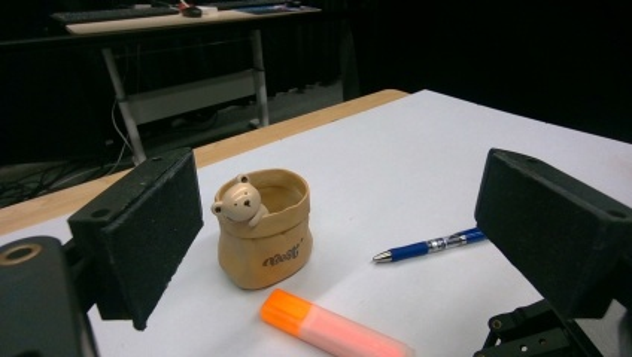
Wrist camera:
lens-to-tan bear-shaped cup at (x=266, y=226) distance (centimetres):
25
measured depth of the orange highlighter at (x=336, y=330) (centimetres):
23
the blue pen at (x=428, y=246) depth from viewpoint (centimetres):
31
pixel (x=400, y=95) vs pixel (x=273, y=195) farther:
pixel (x=400, y=95)
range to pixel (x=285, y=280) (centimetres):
29
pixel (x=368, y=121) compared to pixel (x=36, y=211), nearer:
pixel (x=36, y=211)
